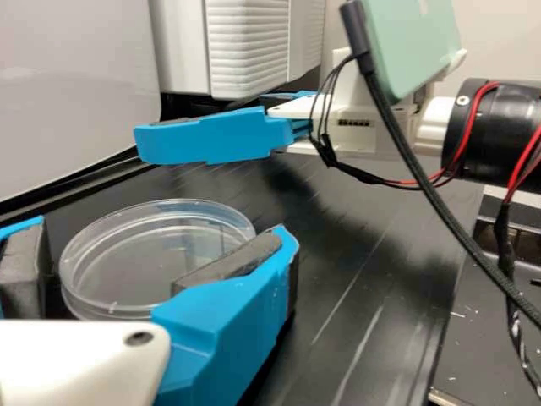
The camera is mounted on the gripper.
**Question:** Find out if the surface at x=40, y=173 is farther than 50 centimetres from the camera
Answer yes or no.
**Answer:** No.

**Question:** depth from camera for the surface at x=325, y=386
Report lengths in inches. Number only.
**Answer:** 5.0

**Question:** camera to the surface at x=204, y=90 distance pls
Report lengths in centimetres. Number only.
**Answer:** 34.8

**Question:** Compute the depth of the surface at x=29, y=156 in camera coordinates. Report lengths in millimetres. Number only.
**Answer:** 248

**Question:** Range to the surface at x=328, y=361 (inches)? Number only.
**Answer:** 5.4

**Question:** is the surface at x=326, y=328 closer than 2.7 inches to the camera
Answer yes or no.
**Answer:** No.

